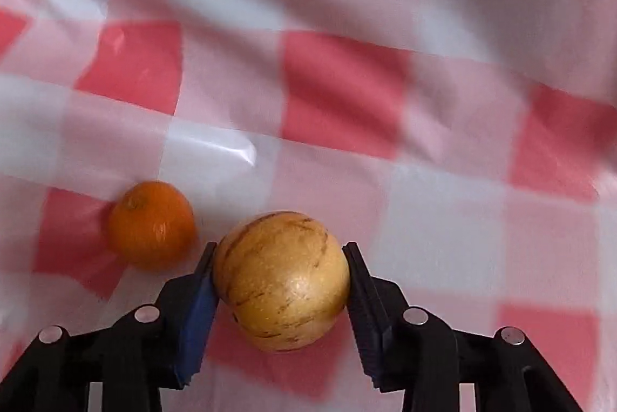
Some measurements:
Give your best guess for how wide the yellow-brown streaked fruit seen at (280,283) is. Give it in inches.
Around 1.6 inches across.

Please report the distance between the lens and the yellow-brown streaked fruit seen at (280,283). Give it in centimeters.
Roughly 9.2 centimeters from the viewpoint.

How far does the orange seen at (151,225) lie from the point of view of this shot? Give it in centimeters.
13.7 centimeters or so.

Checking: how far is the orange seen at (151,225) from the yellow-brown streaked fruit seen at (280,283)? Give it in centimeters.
Close to 7.3 centimeters.

